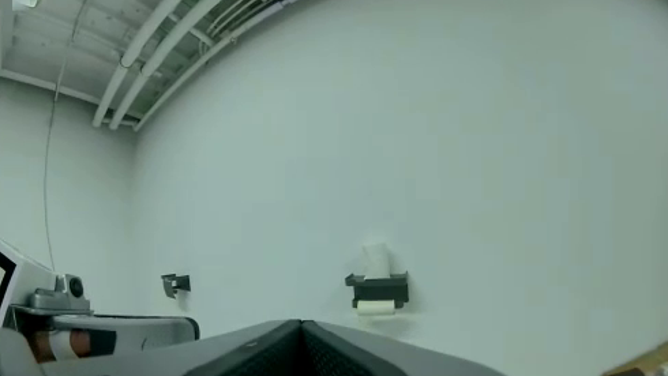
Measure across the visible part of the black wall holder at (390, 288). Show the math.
Real size ≈ 17.3 cm
Edges: (353, 292), (408, 290)
Size in the image = √((408 − 353)² + (292 − 290)²) = 55 px
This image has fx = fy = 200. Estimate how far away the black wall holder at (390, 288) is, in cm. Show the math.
Distance = focal length × real size ÷ size in the image = 200 × 17.3 ÷ 55 = 62.9 cm
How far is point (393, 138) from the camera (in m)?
0.65
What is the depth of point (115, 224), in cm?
165.2
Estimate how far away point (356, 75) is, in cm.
73.2
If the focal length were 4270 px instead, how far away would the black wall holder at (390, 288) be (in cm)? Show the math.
Distance = focal length × real size ÷ size in the image = 4270 × 17.3 ÷ 55 = 1343.1 cm
